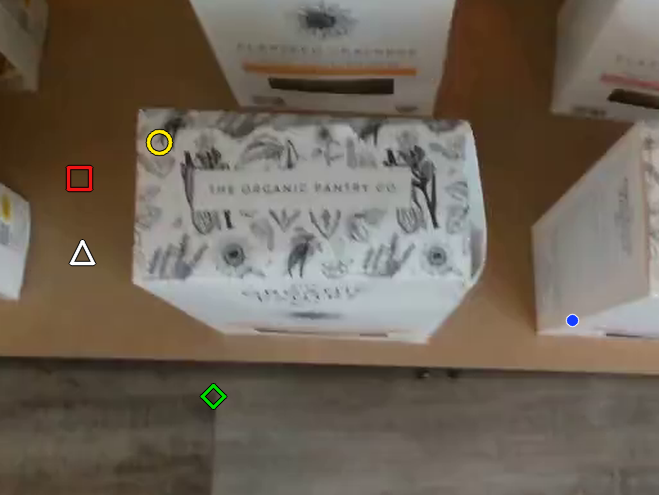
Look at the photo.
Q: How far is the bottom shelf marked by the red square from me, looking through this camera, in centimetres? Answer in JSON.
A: {"estimate_cm": 47.2}
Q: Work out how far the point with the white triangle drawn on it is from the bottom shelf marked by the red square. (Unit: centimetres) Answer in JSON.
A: {"estimate_cm": 4.6}
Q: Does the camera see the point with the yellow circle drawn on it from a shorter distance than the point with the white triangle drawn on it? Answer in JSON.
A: {"estimate": true}
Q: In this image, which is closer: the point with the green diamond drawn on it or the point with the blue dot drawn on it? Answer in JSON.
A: {"estimate": "point with the blue dot drawn on it"}
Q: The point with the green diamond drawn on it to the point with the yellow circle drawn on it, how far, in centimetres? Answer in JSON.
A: {"estimate_cm": 27.0}
